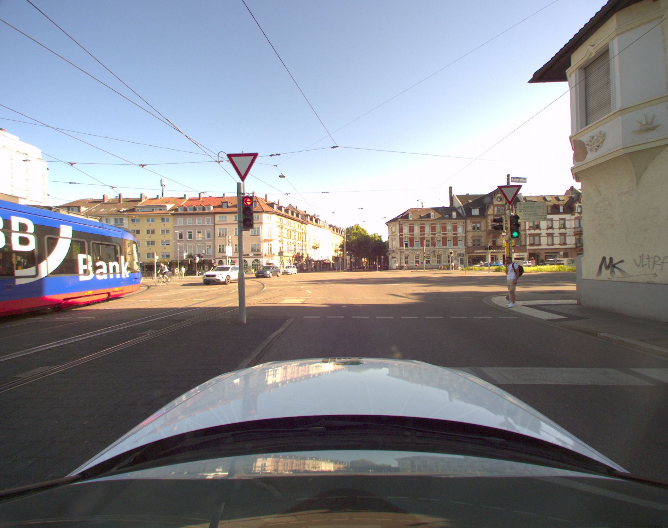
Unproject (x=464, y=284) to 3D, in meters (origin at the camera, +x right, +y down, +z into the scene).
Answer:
(8.20, 1.41, 16.36)

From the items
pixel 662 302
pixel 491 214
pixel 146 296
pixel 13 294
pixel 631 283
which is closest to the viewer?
pixel 662 302

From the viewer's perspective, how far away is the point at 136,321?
6650mm

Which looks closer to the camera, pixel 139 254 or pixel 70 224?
pixel 70 224

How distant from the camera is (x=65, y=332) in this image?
18.2ft

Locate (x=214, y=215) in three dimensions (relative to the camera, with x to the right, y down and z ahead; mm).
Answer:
(-28942, -10832, 58339)

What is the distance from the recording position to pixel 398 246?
57578mm

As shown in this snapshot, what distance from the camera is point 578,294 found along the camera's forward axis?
771 centimetres

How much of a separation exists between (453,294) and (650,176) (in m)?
7.15

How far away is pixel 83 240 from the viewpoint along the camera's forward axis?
905 centimetres

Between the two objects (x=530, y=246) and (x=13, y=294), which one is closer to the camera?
(x=13, y=294)

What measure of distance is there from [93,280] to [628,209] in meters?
17.0

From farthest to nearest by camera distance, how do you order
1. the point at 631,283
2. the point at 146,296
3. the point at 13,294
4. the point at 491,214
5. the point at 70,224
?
1. the point at 491,214
2. the point at 146,296
3. the point at 70,224
4. the point at 13,294
5. the point at 631,283

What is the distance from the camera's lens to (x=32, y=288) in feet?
23.6

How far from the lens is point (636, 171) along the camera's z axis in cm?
607

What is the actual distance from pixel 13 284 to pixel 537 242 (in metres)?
74.2

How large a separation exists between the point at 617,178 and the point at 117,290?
691 inches

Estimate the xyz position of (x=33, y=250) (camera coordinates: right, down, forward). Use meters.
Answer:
(-8.84, -0.34, 7.24)

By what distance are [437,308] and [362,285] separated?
8.89m

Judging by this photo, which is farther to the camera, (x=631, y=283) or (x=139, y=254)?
(x=139, y=254)

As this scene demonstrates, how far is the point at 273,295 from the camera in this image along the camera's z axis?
11.8m

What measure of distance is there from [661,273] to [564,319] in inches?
82.9

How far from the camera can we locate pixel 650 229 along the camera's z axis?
5902mm
